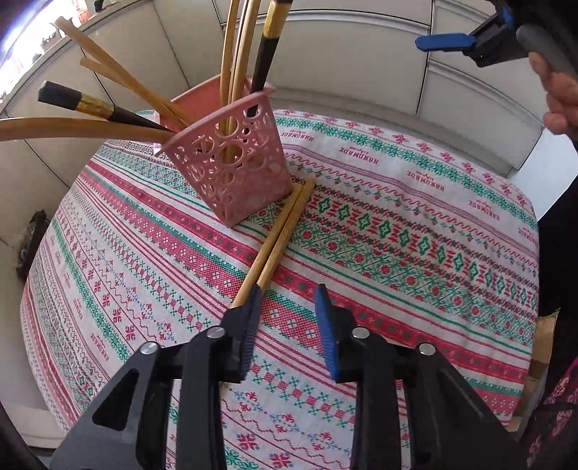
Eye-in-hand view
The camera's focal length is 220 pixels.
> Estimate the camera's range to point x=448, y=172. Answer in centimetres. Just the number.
18.5
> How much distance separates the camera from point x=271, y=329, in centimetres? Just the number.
15.5
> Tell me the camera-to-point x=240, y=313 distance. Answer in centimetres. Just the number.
9.3
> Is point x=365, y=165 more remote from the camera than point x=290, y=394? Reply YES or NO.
YES
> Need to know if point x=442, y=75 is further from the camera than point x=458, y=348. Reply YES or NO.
YES
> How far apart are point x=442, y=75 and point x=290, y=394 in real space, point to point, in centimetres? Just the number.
73.7
